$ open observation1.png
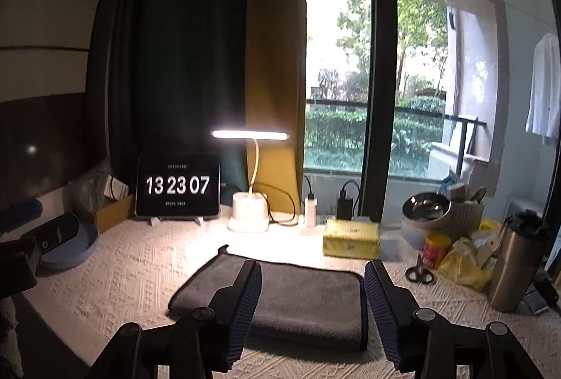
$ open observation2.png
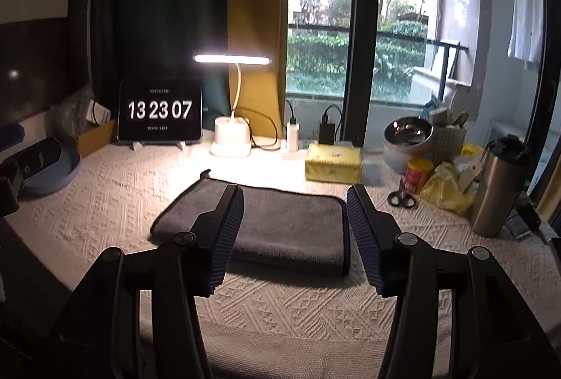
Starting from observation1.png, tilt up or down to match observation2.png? down
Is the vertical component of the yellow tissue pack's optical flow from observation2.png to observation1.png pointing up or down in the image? down
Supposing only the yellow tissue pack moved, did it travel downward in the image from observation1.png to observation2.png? no
